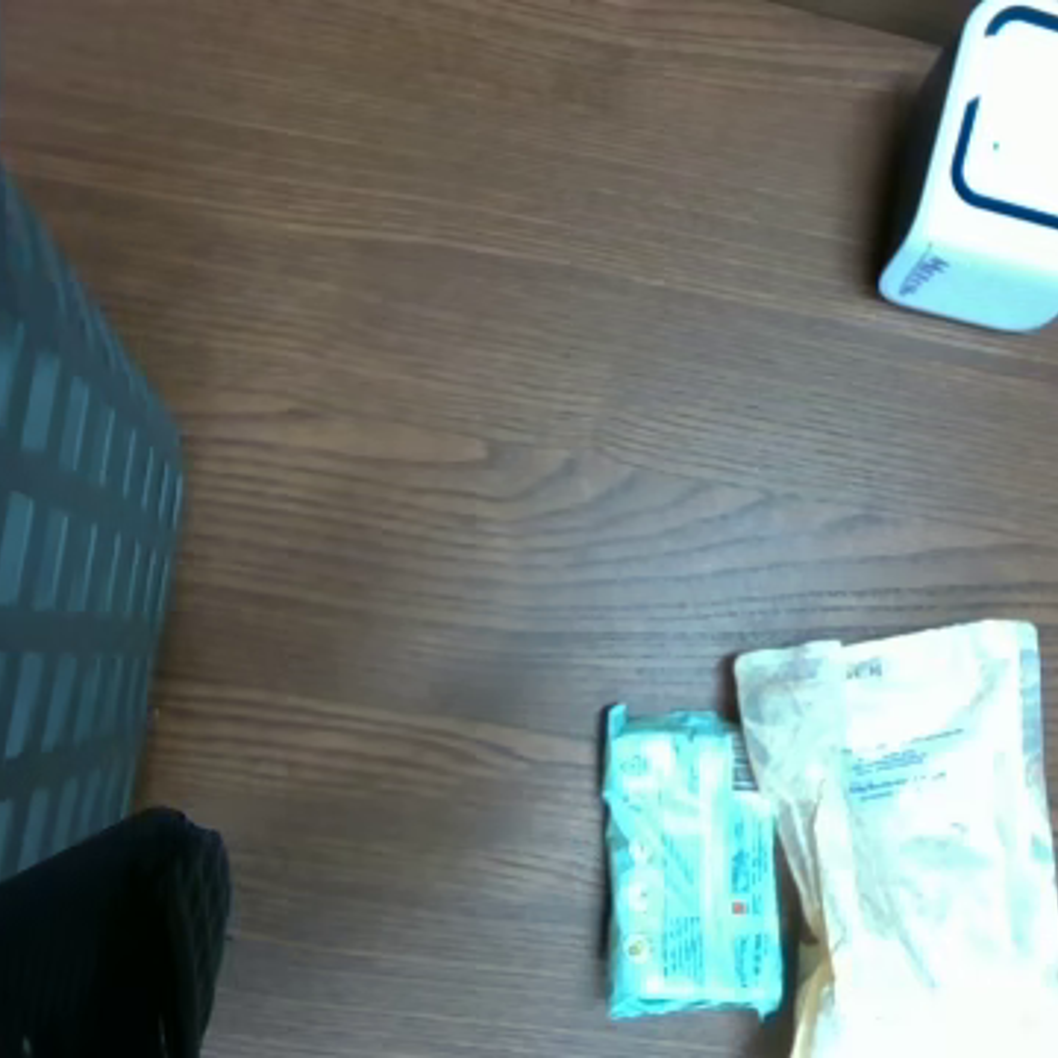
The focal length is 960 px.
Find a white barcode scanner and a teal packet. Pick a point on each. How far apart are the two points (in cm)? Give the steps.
White barcode scanner: at (1033, 98), depth ≈ 41.4 cm
Teal packet: at (695, 956), depth ≈ 38.4 cm
Offset in the image plane ≈ 39.0 cm
Depth offset = 41.4 − 38.4 = 3.0 cm
Straight-line distance = √(offset in the image plane² + depth offset²) = √(39.0² + 3.0²) = 39.1 cm
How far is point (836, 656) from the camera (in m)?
0.42
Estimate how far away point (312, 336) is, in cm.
42.4
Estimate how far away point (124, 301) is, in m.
0.41
